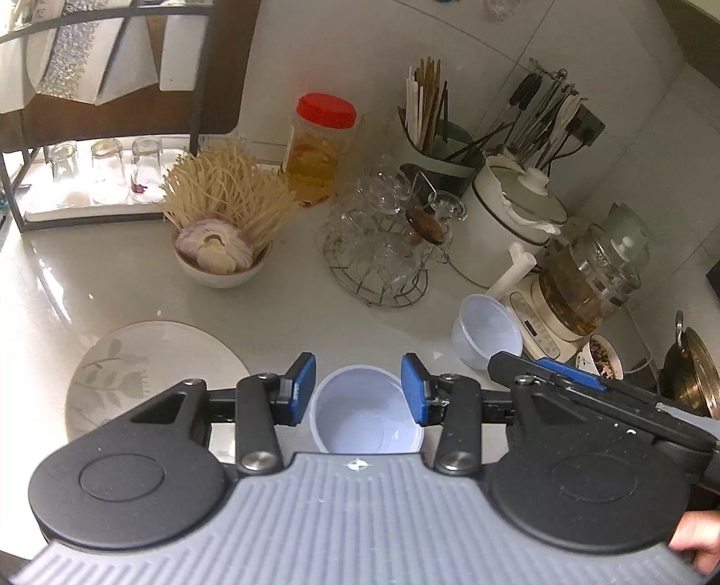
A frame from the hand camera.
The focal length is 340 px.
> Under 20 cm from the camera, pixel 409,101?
No
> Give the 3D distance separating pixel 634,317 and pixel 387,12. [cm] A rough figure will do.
Approximately 107 cm
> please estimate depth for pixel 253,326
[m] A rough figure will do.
Approximately 0.38 m
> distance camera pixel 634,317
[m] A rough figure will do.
Approximately 0.81 m
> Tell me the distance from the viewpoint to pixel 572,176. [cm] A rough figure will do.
Approximately 84 cm
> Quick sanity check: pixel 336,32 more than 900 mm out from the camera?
No
